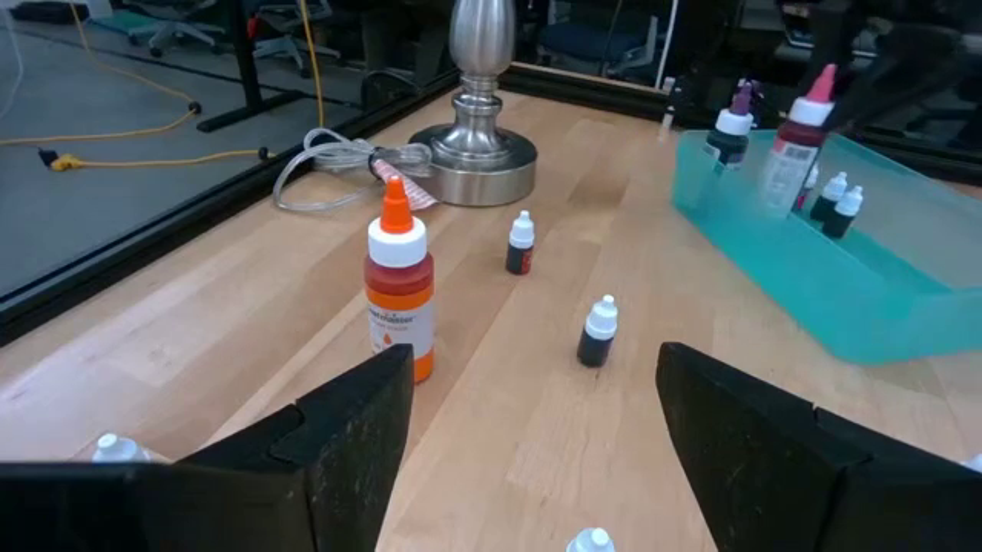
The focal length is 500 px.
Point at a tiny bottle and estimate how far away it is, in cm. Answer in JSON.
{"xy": [523, 227], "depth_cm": 35.9}
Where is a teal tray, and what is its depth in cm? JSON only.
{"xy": [878, 289], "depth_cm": 29.3}
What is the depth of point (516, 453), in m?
0.255
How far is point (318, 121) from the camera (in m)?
3.026
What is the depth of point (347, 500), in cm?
6.9
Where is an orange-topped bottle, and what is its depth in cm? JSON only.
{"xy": [396, 261], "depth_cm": 23.3}
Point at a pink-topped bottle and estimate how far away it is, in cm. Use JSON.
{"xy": [792, 155], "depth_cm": 38.2}
